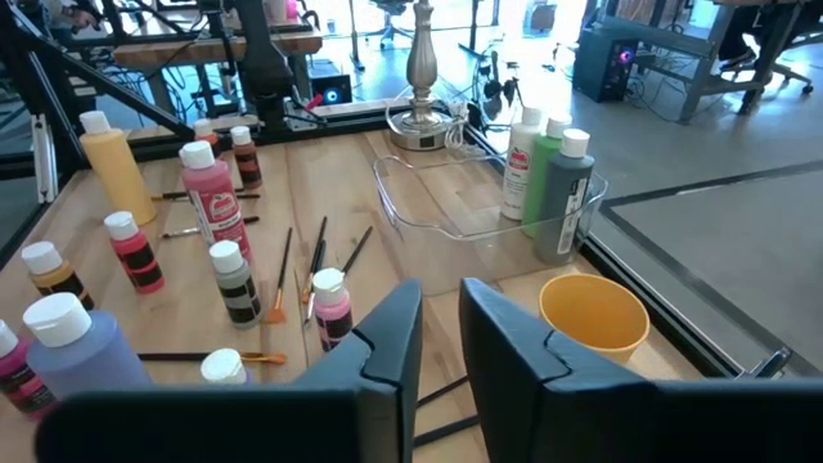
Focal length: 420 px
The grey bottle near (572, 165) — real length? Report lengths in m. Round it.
roughly 0.16 meters
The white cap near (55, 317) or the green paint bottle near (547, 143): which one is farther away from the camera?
the green paint bottle
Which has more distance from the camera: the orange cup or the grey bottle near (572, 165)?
the grey bottle
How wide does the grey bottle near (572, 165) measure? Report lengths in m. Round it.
roughly 0.04 meters
